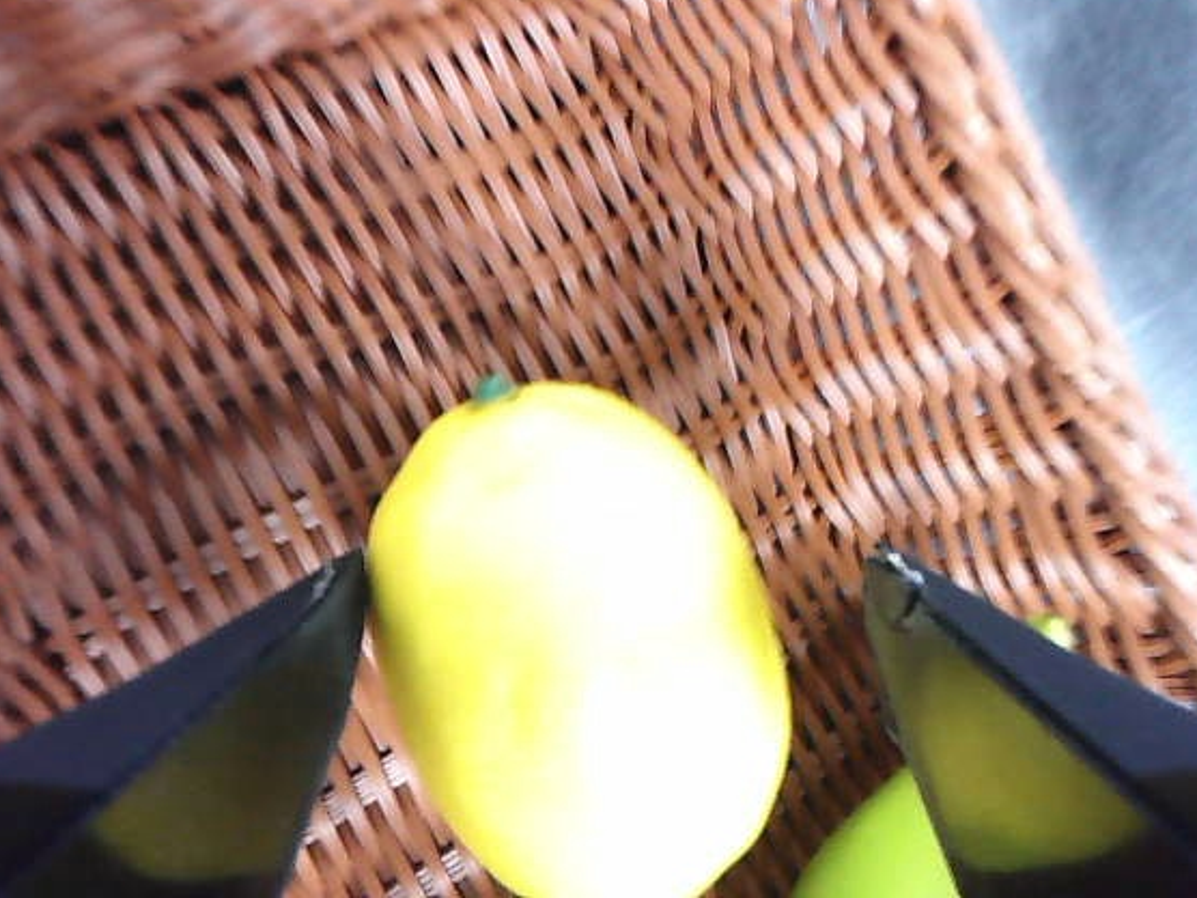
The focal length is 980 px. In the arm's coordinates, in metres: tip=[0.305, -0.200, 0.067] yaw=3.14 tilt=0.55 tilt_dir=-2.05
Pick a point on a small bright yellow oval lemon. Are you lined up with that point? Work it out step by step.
Small bright yellow oval lemon: at (571, 642)
Spot straight below the gripper: (618, 580)
Error right in the image ≈ -0.008 m
Error up in the image ≈ -0.006 m
Image right, in the arm's axes = (cos(yaw), sin(yaw)) = (cos(3.14), sin(3.14)) = (-1.000, 0.002)
Image up, in the arm's axes = (-sin(yaw), cos(yaw)) = (-0.002, -1.000)
Move = error right × image right + error up × image up = -0.008 × (-1.000, 0.002) + (-0.006) × (-0.002, -1.000) = (0.008, 0.006) m
New position = tip + move = (0.305, -0.200) + (0.008, 0.006) = (0.313, -0.194) m
Length of the move = √(0.008² + 0.006²) = 0.010 m
Lined up (within 0.02 m)? 0.010 < 0.02, so yes
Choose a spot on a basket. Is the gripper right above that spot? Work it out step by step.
Basket: at (562, 147)
Spot straight below the gripper: (618, 580)
Error right in the image ≈ 0.002 m
Error up in the image ≈ 0.077 m
Image right, in the arm's axes = (cos(yaw), sin(yaw)) = (cos(3.14), sin(3.14)) = (-1.000, 0.002)
Image up, in the arm's axes = (-sin(yaw), cos(yaw)) = (-0.002, -1.000)
Move = error right × image right + error up × image up = 0.002 × (-1.000, 0.002) + 0.077 × (-0.002, -1.000) = (-0.002, -0.077) m
New position = tip + move = (0.305, -0.200) + (-0.002, -0.077) = (0.303, -0.277) m
Length of the move = √((-0.002)² + (-0.077)²) = 0.077 m
Lined up (within 0.02 m)? 0.077 ≥ 0.02, so no
